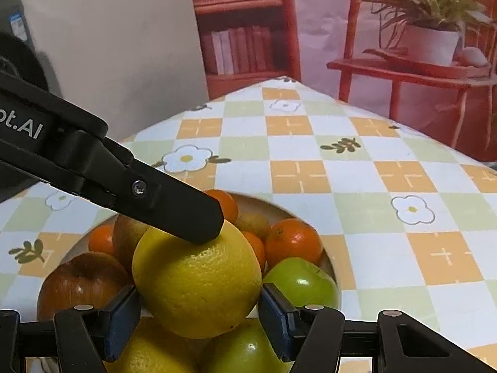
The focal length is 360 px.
Query: Hey, how wide's the lemon at (198, 290) in cm? Round it. Leave out the unit.
Result: 5
Query: Estimate depth: the lemon at (198, 290). Measure in cm. Round it. Leave out the unit.
Result: 12
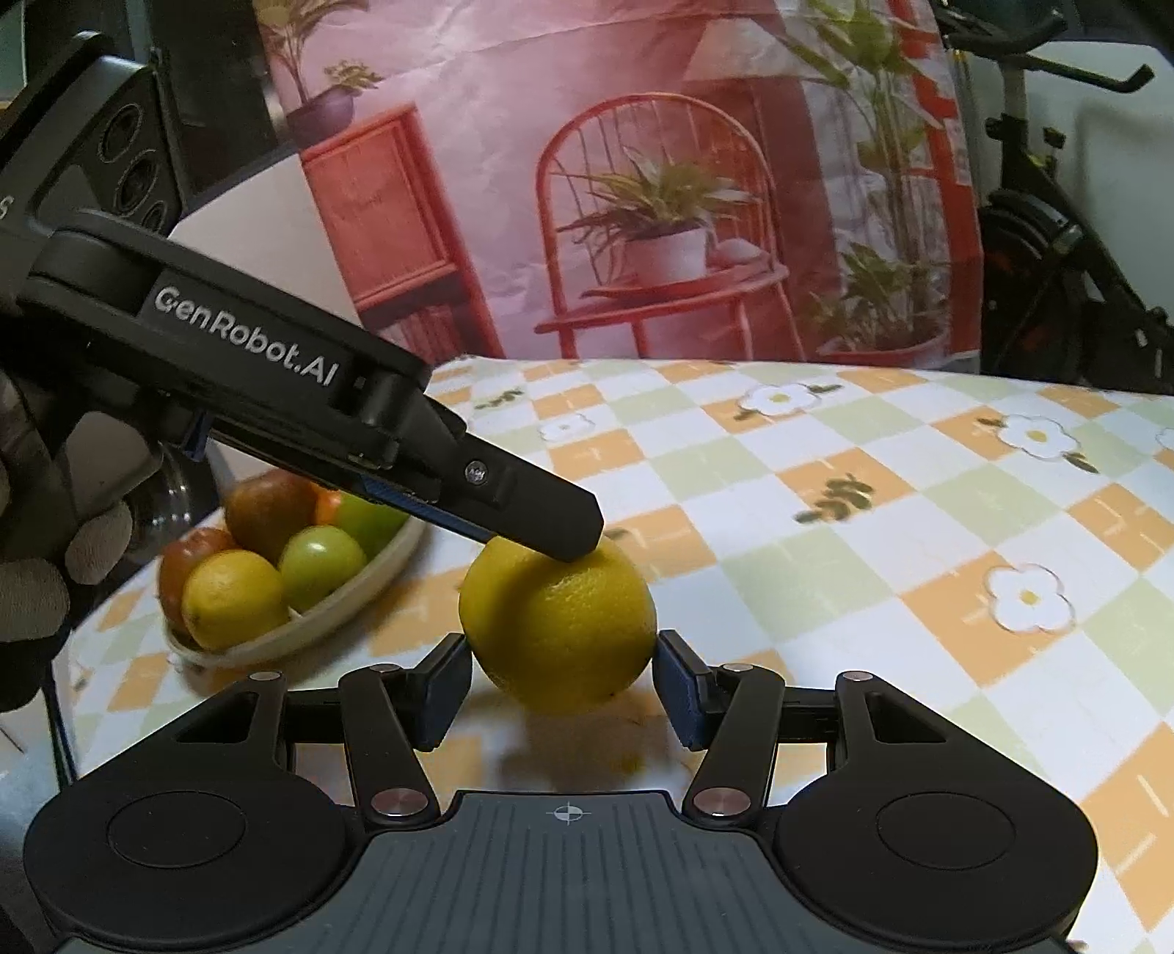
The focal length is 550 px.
Query: Estimate depth: the lemon at (564, 637). Measure in cm. Round it. Leave out the unit.
Result: 12
